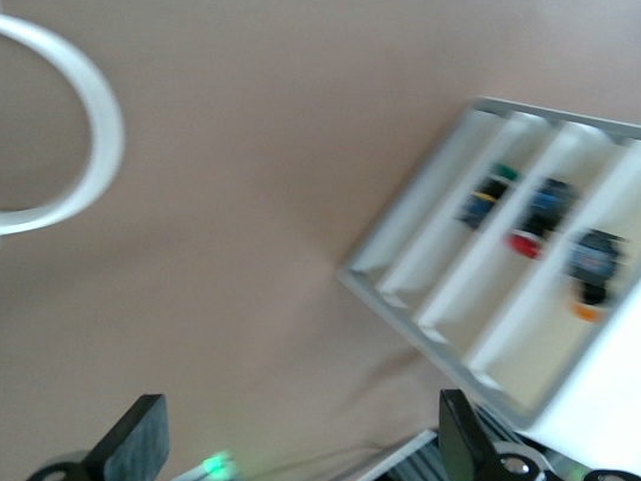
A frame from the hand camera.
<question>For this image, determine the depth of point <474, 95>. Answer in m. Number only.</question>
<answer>0.557</answer>
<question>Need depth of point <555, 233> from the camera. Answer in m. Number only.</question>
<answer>0.424</answer>
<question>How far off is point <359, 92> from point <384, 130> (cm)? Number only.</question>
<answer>5.7</answer>
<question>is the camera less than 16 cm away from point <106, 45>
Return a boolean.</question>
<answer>False</answer>
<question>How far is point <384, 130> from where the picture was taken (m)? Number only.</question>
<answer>0.516</answer>
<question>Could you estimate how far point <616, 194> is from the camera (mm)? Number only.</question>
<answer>389</answer>
